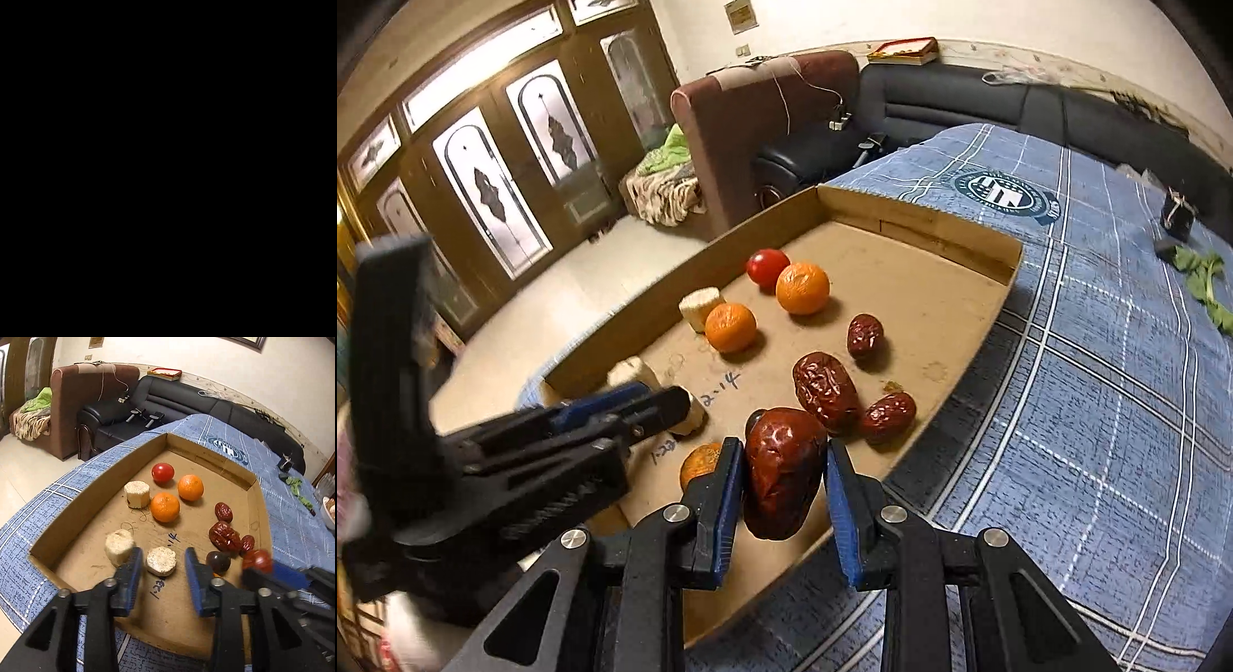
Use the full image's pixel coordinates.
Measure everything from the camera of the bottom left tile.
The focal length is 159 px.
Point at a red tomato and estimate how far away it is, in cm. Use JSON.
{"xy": [163, 472], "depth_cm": 20.8}
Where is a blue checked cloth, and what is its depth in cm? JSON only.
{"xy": [36, 517], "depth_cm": 13.5}
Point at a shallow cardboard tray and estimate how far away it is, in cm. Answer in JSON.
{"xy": [103, 481], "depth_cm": 16.4}
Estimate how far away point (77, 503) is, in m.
0.132
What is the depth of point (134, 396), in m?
1.261
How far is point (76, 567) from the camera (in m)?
0.122
